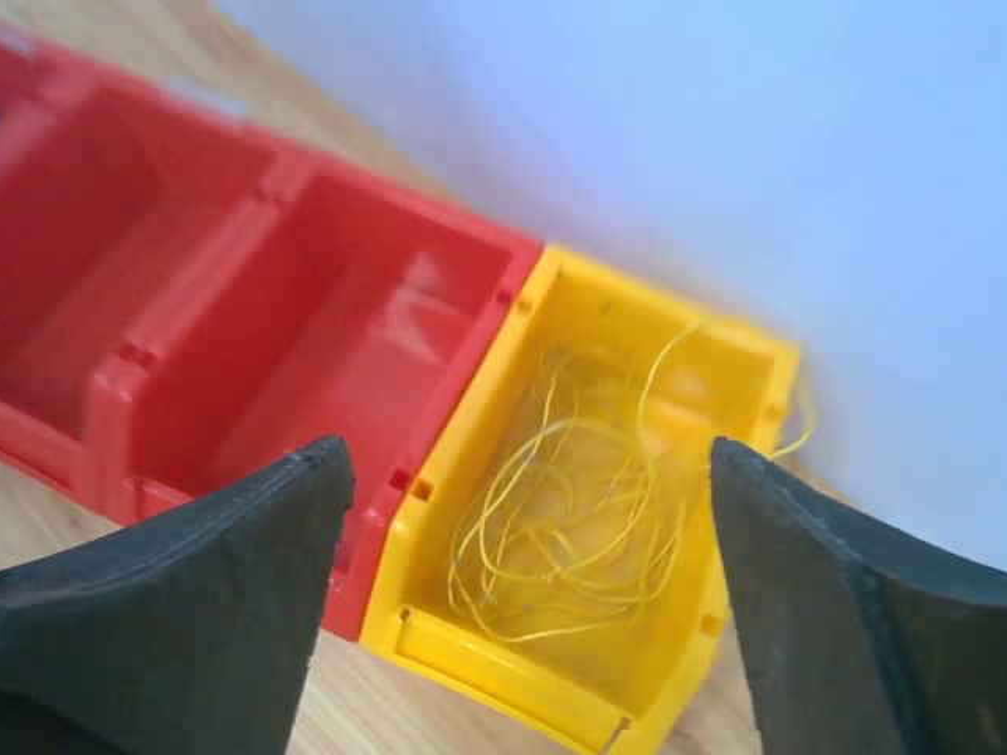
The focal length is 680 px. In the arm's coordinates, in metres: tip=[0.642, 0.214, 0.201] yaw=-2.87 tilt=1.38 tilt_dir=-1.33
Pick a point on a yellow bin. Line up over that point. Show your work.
Yellow bin: pixel (586, 708)
Where the gripper would land: (501, 599)
Gap right in the image ~ 0.032 m
Gap up in the image ~ -0.046 m
Image right, in the arm's axes = (cos(yaw), sin(yaw)) = (cos(-2.87), sin(-2.87)) = (-0.963, -0.268)
Image up, in the arm's axes = (-sin(yaw), cos(yaw)) = (0.268, -0.963)
Move = gap right * image right + gap up * image up = 0.032 * (-0.963, -0.268) + (-0.046) * (0.268, -0.963) = (-0.043, 0.036) m
New position = tip + move = (0.642, 0.214) + (-0.043, 0.036) = (0.599, 0.250) m
Length of the move = sqrt((-0.043)**2 + 0.036**2) = 0.056 m
Lined up before moving (within 0.02 m)? 0.056 >= 0.02, so no
